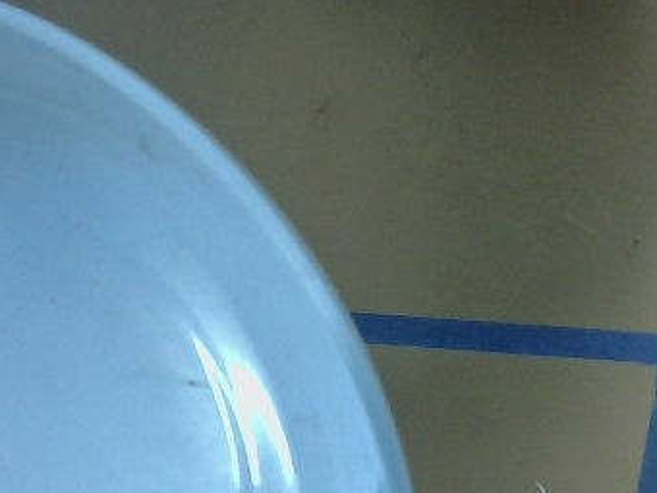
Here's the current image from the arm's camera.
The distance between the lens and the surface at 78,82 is 15.7 cm.
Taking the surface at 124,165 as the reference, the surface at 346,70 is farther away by 9.8 cm.
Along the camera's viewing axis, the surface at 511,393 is 28.3 cm out.
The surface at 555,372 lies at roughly 28.0 cm from the camera.
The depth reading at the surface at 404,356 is 28.0 cm.
